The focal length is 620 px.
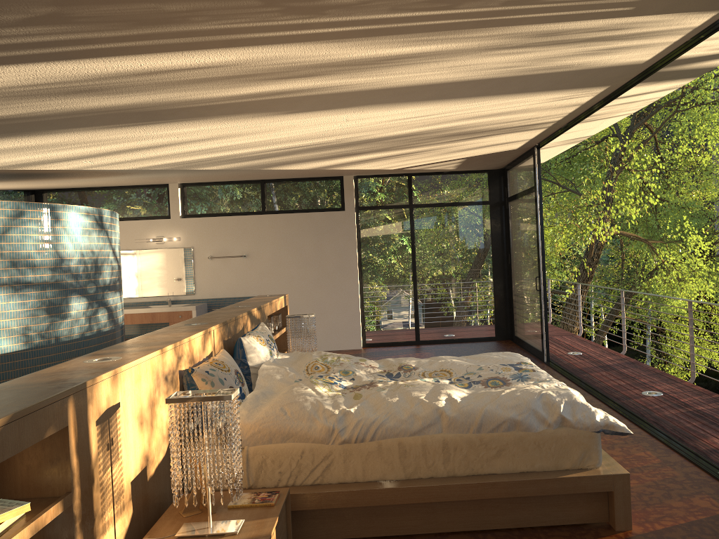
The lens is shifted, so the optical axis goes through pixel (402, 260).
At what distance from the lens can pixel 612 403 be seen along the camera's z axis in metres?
5.16

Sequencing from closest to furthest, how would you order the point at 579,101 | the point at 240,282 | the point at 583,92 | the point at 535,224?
the point at 583,92
the point at 579,101
the point at 535,224
the point at 240,282

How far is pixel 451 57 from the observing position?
2904 millimetres

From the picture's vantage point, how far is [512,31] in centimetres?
271

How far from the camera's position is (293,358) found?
14.2ft

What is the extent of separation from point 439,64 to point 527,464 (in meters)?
1.97

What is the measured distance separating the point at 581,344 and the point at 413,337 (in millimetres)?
2326

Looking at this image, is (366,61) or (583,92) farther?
(583,92)

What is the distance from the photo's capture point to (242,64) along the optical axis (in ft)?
7.93

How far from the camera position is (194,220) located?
875 cm

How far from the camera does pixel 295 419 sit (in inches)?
118

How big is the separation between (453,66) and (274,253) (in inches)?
242

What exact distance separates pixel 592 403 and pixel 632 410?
37 cm

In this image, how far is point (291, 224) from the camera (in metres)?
8.80

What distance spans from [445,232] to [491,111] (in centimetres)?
455

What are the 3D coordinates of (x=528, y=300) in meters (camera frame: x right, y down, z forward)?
(1.58, 0.51, 7.81)

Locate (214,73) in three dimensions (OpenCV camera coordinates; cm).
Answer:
(-75, -74, 246)

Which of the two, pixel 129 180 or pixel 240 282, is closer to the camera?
pixel 129 180

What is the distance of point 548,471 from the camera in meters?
2.97

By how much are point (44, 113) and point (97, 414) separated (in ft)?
4.12

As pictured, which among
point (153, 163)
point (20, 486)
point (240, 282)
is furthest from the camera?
point (240, 282)

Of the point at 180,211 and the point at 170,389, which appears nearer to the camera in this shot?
the point at 170,389

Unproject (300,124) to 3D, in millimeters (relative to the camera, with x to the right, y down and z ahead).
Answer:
(-601, -795, 3637)
